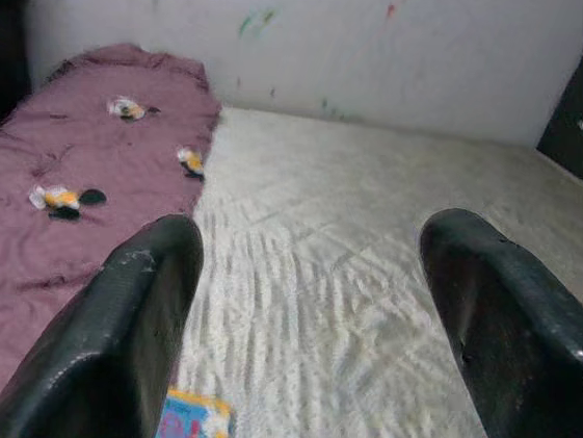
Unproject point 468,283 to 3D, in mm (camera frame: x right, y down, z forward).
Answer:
(33, 12, 81)

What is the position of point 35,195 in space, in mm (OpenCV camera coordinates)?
(-453, -42, 742)

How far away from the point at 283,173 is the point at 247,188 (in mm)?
132

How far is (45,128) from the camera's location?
0.944 m

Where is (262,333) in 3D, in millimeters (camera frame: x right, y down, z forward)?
(-41, 160, 599)

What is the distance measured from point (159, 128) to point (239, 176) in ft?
0.836

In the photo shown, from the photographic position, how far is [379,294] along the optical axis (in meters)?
0.715

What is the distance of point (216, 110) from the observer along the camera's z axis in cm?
120.8

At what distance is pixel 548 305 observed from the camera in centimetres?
6.4

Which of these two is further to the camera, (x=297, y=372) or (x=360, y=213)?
(x=360, y=213)

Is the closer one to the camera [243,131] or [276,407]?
[276,407]

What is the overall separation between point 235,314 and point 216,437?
0.622 feet

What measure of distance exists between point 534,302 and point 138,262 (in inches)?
2.51

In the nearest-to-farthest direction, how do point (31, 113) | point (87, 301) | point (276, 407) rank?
point (87, 301), point (276, 407), point (31, 113)

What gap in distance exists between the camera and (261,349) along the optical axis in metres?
0.575

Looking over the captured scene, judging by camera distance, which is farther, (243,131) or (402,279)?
(243,131)

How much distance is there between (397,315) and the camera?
0.680m

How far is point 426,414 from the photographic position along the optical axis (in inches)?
21.05

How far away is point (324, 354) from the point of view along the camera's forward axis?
23.14 inches

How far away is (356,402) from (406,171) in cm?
78.7

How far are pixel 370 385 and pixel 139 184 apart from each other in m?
0.568

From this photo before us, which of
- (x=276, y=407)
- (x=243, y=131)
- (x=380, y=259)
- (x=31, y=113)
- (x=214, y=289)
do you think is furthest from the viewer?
(x=243, y=131)

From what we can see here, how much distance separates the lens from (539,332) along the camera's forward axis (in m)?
0.062
